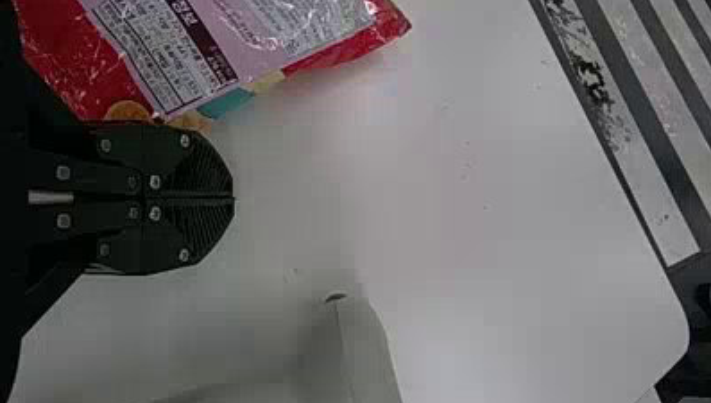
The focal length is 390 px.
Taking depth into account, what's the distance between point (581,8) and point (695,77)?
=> Roughly 136.0 centimeters in a straight line.
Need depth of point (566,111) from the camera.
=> About 41.5 centimeters.
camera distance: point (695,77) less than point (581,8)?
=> no
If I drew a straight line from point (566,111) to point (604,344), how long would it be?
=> roughly 23.6 centimeters
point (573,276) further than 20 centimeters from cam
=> yes
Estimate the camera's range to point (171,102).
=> Around 19.1 centimeters.
